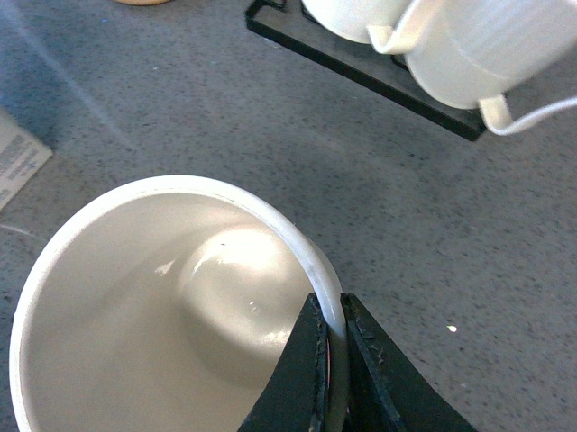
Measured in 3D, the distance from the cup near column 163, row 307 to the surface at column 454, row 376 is 20 centimeters.
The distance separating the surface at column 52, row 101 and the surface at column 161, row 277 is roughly 26 centimeters.
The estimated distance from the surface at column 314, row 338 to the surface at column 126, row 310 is 9 centimeters.
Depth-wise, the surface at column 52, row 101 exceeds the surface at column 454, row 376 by 7 centimeters.
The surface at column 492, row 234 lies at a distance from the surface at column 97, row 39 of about 39 centimeters.
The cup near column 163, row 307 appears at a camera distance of 15 centimeters.
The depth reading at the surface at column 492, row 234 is 27 centimeters.
